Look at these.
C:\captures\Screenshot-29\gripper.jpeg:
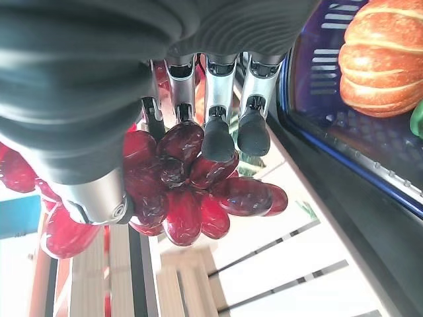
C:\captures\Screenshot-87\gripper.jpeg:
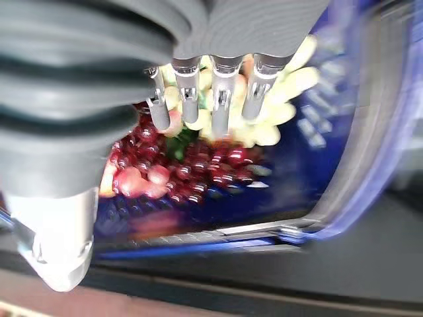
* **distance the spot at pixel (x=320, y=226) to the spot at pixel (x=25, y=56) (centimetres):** 25.6
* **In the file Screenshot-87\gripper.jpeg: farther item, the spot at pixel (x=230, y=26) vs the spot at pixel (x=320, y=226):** spot at pixel (x=320, y=226)
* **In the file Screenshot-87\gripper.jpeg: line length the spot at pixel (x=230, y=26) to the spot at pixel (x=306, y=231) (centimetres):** 22.5
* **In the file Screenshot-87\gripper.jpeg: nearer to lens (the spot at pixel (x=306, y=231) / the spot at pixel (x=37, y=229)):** spot at pixel (x=37, y=229)
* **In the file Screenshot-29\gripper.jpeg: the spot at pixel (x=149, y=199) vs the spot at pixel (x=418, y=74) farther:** spot at pixel (x=418, y=74)
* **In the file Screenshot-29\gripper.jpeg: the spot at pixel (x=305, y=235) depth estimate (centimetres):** 43.2
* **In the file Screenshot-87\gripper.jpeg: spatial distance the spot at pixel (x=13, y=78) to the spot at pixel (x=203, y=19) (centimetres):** 4.9
